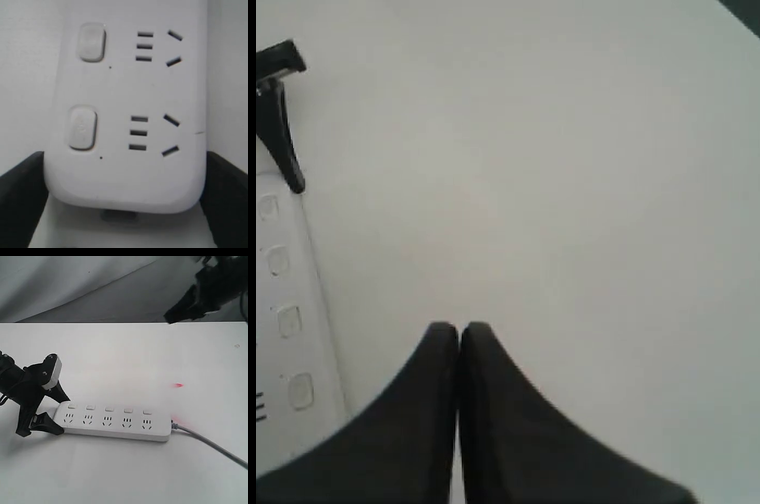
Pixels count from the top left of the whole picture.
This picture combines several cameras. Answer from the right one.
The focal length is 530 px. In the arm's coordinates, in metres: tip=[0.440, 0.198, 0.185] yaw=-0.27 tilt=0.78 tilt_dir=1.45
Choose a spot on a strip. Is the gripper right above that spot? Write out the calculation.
Strip: pixel (267, 327)
Going straight down, the gripper lands at: (497, 439)
Offset right in the picture ≈ -0.135 m
Offset up in the picture ≈ 0.062 m
Picture right, in the arm's axes = (cos(yaw), sin(yaw)) = (cos(-0.27), sin(-0.27)) = (0.964, -0.267)
Picture up, in the arm's axes = (-sin(yaw), cos(yaw)) = (0.267, 0.964)
Move = offset right * picture right + offset up * picture up = -0.135 * (0.964, -0.267) + 0.062 * (0.267, 0.964) = (-0.114, 0.096) m
Goal = tip + move = (0.440, 0.198) + (-0.114, 0.096) = (0.326, 0.294) m
Distance to move = sqrt((-0.114)^2 + 0.096^2) = 0.149 m
Lined up (within 0.02 m)? 0.149 >= 0.02, so no
